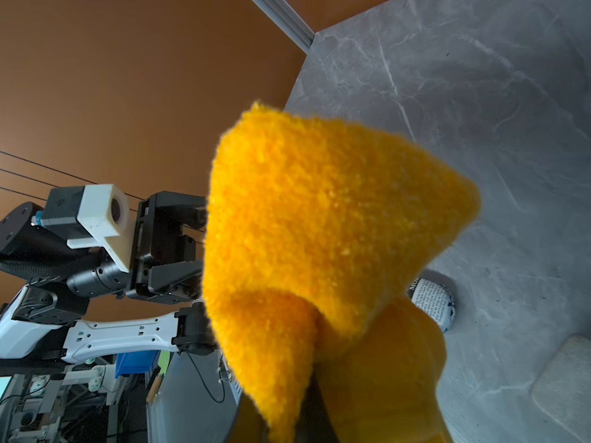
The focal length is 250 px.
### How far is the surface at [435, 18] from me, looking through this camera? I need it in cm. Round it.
Approximately 44 cm

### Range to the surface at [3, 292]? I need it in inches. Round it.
Approximately 23 in

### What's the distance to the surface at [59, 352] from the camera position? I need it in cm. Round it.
Approximately 44 cm

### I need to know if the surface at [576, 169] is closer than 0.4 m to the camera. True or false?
True

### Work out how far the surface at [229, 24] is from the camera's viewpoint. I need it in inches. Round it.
Approximately 26 in

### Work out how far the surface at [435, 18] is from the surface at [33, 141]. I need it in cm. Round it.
Approximately 86 cm

